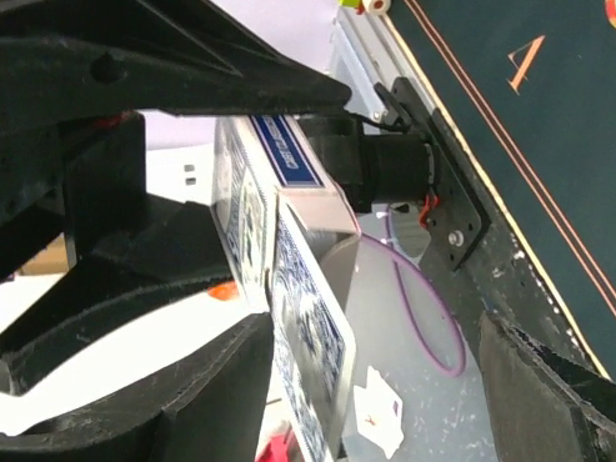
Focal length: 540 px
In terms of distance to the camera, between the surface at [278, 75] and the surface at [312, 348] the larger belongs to the surface at [278, 75].
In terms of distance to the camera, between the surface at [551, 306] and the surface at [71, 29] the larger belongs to the surface at [551, 306].
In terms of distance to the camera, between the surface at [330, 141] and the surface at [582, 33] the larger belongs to the surface at [330, 141].
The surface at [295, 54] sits 0.725 m from the camera.
